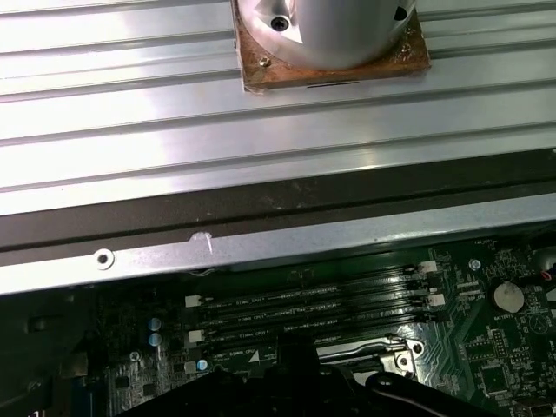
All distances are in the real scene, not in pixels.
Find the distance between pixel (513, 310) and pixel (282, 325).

150 mm

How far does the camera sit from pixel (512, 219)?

85 mm

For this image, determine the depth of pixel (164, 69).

287 mm

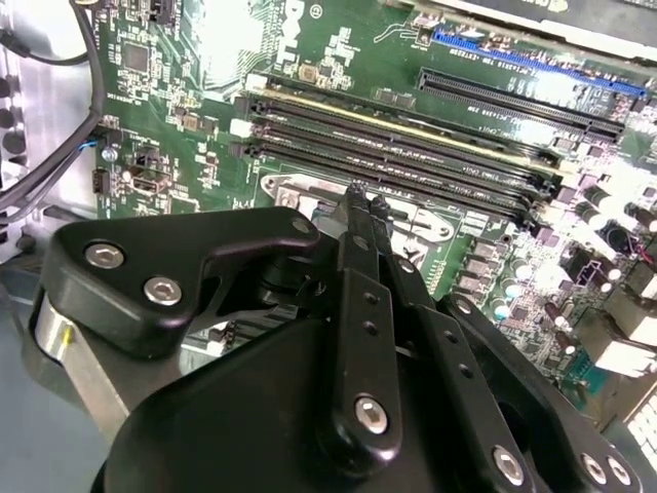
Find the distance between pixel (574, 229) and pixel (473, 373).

157 mm

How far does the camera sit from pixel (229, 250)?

90 mm

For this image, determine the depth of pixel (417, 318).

98 mm

